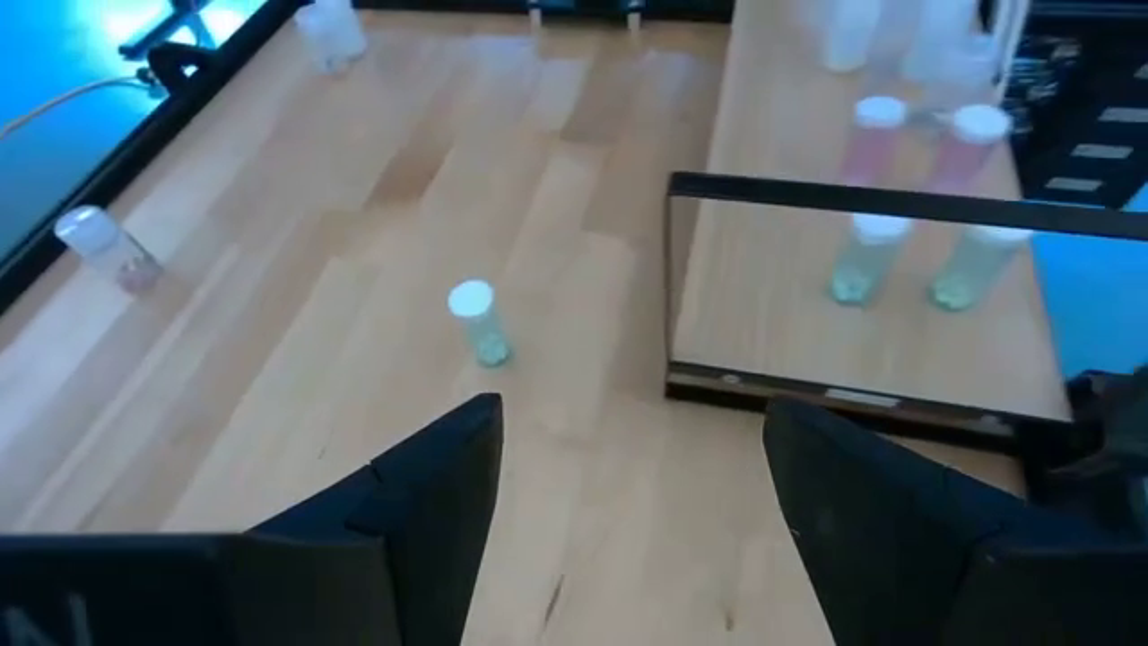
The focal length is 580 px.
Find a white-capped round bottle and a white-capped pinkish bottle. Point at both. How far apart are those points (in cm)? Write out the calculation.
White-capped round bottle: at (987, 248), depth ≈ 28.5 cm
White-capped pinkish bottle: at (978, 128), depth ≈ 31.7 cm
Difference across the image ≈ 7.3 cm
Depth difference = 31.7 - 28.5 = 3.2 cm
Total distance = √(difference across the image² + depth difference²) = √(7.3² + 3.2²) = 8.0 cm
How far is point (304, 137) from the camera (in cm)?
55.5
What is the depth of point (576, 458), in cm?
34.5
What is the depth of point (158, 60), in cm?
61.2
